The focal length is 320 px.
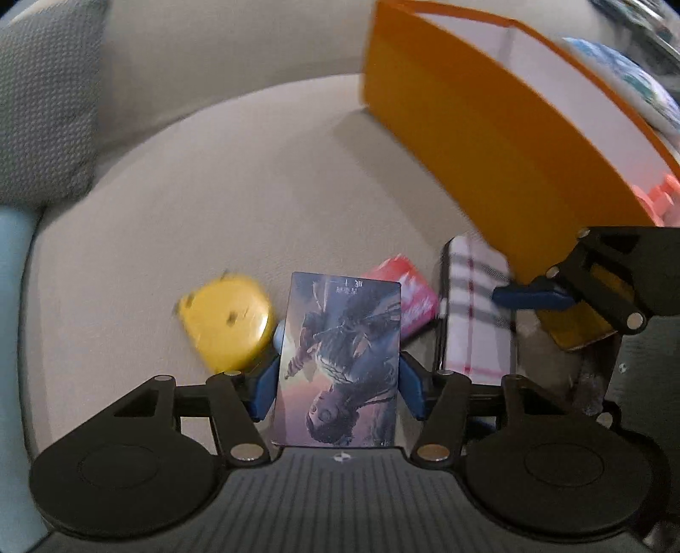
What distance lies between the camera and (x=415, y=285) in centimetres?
18.4

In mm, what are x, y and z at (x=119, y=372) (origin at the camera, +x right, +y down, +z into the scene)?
(-151, 59, 169)

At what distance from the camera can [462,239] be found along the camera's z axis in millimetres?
192

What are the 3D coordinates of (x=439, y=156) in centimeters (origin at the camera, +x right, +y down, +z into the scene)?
(7.4, -9.9, 22.1)

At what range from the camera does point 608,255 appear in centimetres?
10.5

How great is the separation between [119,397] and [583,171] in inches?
12.04

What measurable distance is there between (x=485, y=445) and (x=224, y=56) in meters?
0.431

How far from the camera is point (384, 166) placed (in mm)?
248

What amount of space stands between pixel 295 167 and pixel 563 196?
0.201m

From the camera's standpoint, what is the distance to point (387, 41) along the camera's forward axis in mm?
197

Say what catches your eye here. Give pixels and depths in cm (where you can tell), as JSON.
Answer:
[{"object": "pink packet", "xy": [410, 293], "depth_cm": 18.1}, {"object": "yellow tape measure", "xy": [227, 320], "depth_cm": 16.7}, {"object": "grey patterned cushion", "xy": [43, 98]}, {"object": "open orange box", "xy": [488, 132], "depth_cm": 16.7}, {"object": "plaid case", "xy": [477, 314], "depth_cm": 16.4}]

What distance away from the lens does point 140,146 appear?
0.282 m

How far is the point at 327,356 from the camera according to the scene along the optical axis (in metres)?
0.128

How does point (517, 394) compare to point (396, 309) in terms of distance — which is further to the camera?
point (396, 309)

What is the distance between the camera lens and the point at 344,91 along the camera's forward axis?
0.311m

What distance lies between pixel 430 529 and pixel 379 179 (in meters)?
0.238

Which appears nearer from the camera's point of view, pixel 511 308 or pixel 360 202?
pixel 511 308

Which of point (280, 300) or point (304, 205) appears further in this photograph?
point (304, 205)
